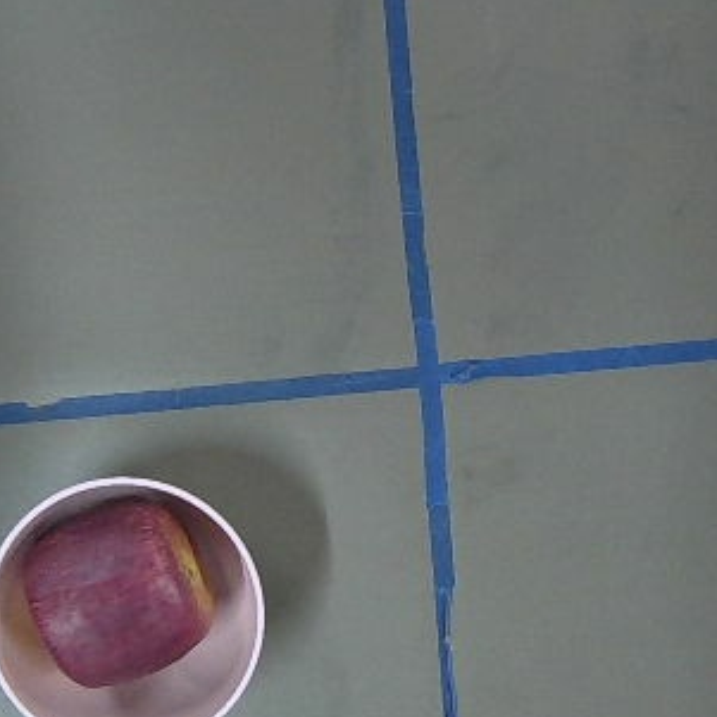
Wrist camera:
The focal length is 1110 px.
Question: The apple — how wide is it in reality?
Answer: About 7.3 cm.

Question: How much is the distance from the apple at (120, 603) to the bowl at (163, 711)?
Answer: About 6.0 cm.

